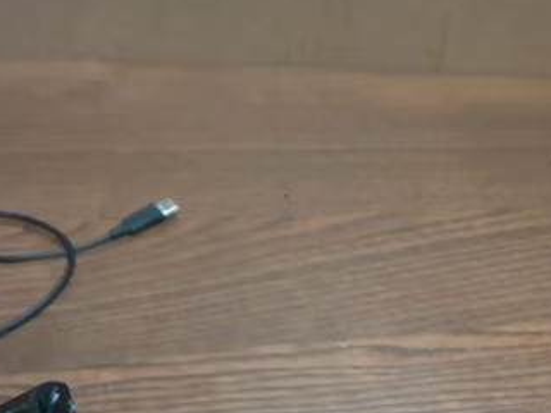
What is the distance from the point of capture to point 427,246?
0.412 meters

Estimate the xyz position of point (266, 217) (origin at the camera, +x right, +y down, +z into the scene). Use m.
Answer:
(-0.006, 0.009, 0.426)

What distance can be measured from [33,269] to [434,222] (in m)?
0.285

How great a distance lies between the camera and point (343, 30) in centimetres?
61.3

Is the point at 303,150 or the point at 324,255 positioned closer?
the point at 324,255

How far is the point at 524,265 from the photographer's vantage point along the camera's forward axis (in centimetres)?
40.0

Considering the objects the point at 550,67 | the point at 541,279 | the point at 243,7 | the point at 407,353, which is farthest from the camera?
the point at 550,67

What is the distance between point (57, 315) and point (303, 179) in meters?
0.211

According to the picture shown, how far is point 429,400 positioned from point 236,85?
1.259 ft

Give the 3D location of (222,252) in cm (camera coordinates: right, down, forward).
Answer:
(-3.5, 3.2, 39.6)

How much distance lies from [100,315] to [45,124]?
22.4 cm

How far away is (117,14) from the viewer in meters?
0.582

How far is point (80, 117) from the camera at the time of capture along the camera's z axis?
0.518m

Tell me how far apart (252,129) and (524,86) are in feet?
1.142

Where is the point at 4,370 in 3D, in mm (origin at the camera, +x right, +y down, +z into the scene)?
(-143, 88, 318)

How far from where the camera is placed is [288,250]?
15.77 inches

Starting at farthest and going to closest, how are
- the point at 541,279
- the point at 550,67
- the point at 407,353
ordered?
the point at 550,67 → the point at 541,279 → the point at 407,353

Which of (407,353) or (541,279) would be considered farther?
(541,279)

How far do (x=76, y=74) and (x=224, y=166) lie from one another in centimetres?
20.4

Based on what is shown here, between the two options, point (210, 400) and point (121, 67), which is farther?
point (121, 67)

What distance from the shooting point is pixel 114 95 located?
1.811 feet

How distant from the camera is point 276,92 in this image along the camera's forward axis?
0.580 m

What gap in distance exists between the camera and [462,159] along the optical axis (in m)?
0.509
